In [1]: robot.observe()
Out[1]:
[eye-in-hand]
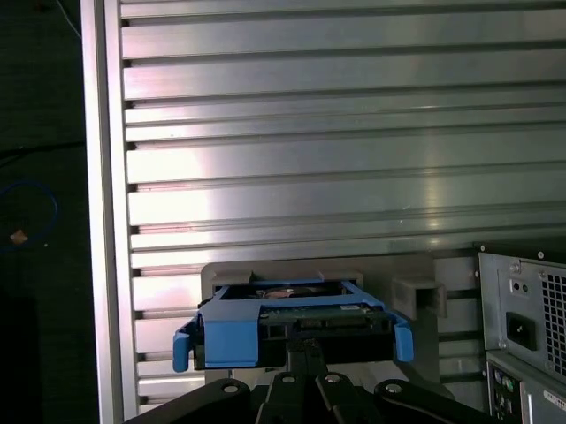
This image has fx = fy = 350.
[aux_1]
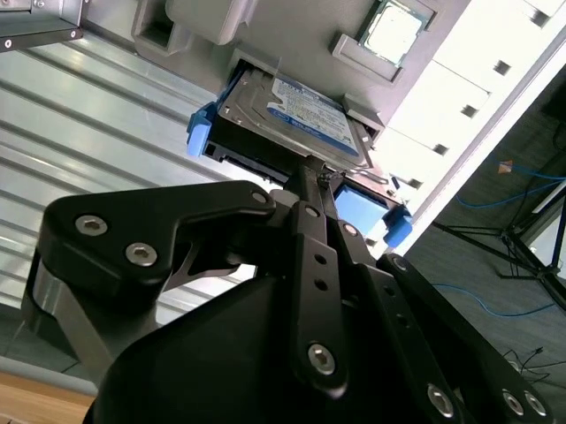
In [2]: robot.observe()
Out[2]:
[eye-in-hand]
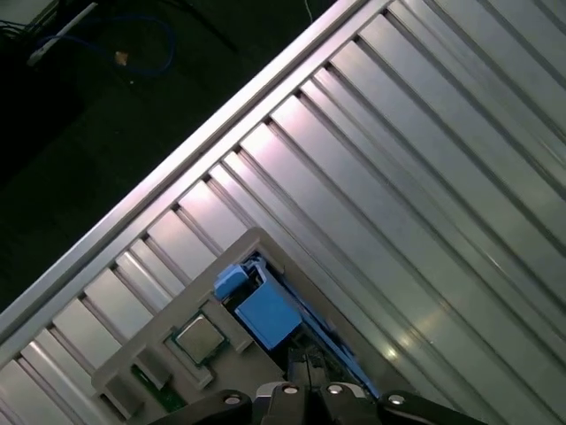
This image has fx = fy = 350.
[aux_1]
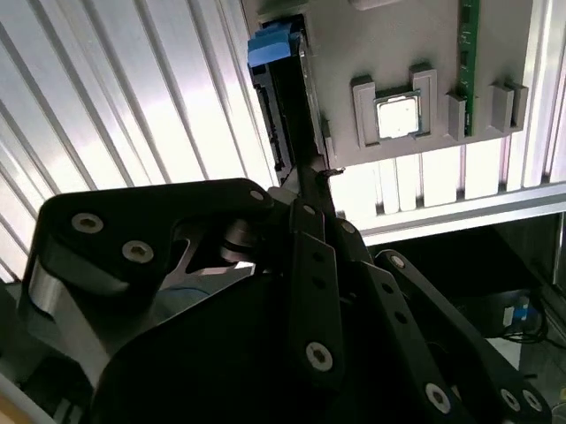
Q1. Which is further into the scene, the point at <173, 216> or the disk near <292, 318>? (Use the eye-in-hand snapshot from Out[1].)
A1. The point at <173, 216>

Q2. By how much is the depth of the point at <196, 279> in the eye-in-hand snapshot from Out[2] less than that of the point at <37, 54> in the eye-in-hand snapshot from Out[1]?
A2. 0.810 meters

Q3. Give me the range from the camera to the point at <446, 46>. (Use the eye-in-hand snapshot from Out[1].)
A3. 0.335 meters

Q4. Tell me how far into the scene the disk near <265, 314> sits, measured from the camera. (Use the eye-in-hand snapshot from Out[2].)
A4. 0.167 meters

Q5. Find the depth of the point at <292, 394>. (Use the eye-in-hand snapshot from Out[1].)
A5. 0.098 meters

